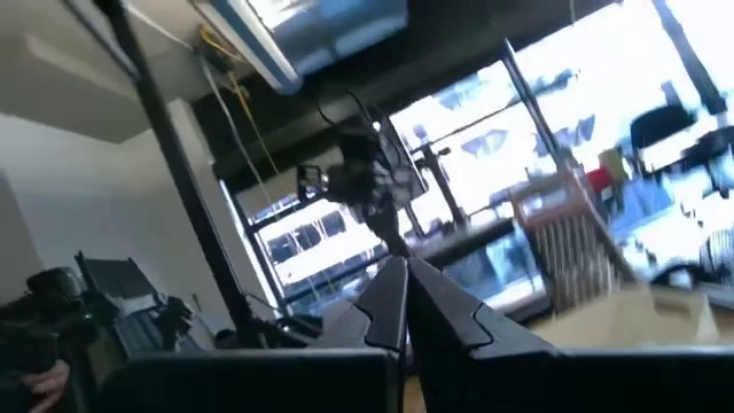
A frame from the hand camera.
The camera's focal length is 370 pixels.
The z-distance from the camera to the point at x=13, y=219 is 103 inches.
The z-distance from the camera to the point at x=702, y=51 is 134 inches.
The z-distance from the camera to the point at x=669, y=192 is 134 inches.
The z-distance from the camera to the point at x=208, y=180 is 170 inches.
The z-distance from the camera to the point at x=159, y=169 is 159 inches.
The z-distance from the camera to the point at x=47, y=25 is 102 inches.
